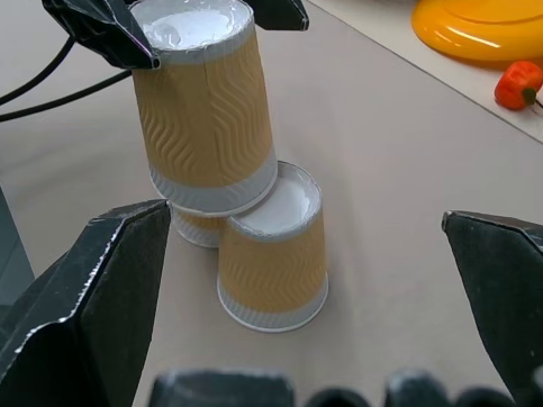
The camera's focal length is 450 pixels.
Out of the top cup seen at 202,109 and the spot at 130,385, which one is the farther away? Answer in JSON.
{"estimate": "top cup seen at 202,109"}

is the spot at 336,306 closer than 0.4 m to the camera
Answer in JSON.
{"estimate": true}

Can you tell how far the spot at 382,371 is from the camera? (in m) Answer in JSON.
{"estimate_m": 0.253}

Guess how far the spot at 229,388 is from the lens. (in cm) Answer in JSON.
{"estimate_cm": 4.9}

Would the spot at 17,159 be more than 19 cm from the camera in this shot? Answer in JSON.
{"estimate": true}

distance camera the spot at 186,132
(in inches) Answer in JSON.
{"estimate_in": 7.6}

